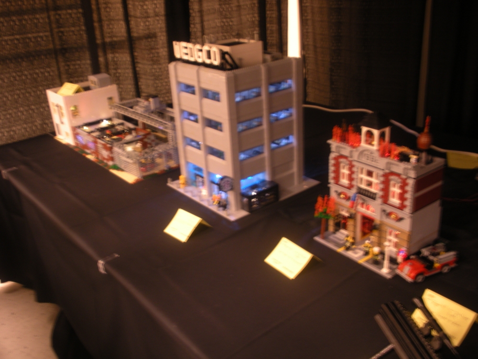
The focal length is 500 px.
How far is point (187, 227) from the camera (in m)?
1.44
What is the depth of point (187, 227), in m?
1.44
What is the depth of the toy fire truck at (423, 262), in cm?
119.4
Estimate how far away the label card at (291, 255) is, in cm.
127.4
